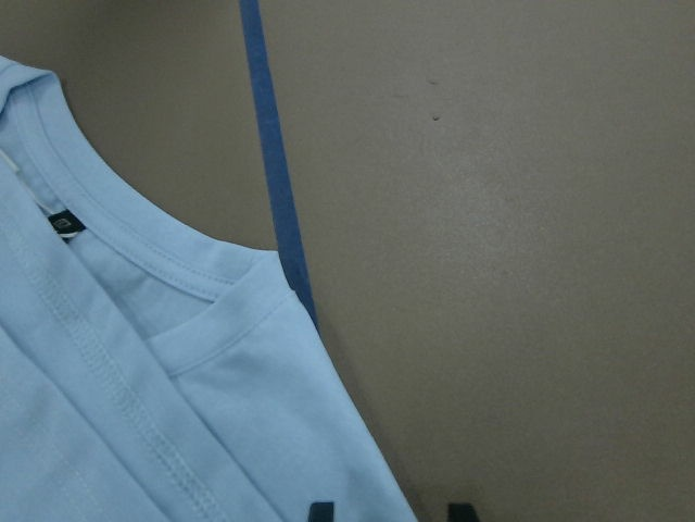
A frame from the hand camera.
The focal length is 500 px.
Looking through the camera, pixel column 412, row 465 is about 165 millimetres away.
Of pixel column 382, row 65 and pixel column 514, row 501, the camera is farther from pixel column 382, row 65.
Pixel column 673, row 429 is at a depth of 163 millimetres.
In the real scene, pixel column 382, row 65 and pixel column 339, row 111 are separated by 34 millimetres, point to point.
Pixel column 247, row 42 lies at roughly 255 millimetres from the camera.
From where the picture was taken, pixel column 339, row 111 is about 232 millimetres away.
